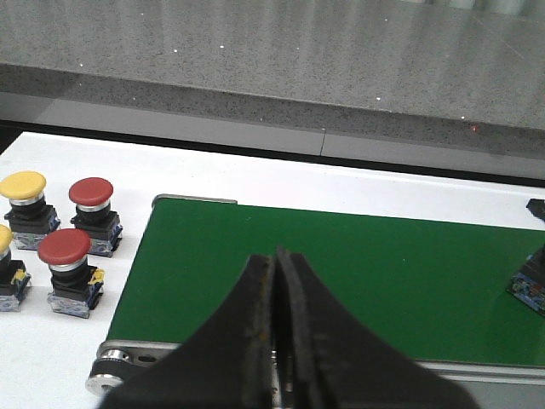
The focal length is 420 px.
Quick one: depth of pixel (473, 320)?
Options: 25.0 inches | 49.7 inches | 6.4 inches | 12.6 inches
Answer: 12.6 inches
How far is pixel (313, 264) from me, looking through this camera?
Options: 13.9 inches | 24.7 inches
Answer: 13.9 inches
Tell me how far into the scene pixel (329, 55) sits, measured from the camera.
Options: 5.9 inches | 12.6 inches | 26.7 inches | 2.8 inches
Answer: 26.7 inches
Where along the depth axis is pixel (49, 100), counting from the camera?
Options: 22.1 inches | 33.9 inches
Answer: 22.1 inches
Which one is closer to the lens, pixel (314, 281) or pixel (160, 187), in this image?
Options: pixel (314, 281) | pixel (160, 187)
Answer: pixel (314, 281)
What's the range from the camera to pixel (394, 108)?
Options: 71.7 inches | 21.5 inches | 39.2 inches | 131.0 inches
Answer: 21.5 inches
Distance, pixel (394, 108) to pixel (473, 320)?
Options: 5.8 inches | 11.9 inches
Answer: 11.9 inches
